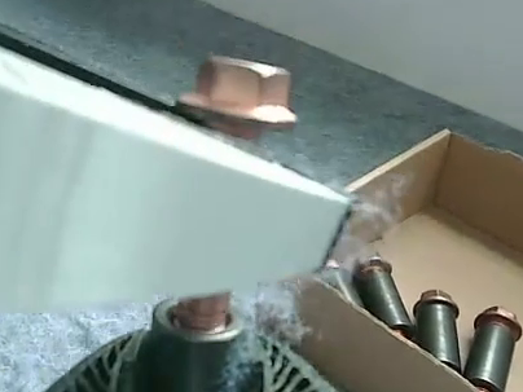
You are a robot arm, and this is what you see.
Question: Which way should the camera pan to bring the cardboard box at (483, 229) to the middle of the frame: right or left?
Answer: right

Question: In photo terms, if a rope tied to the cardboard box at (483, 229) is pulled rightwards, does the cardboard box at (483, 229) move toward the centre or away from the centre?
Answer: away from the centre

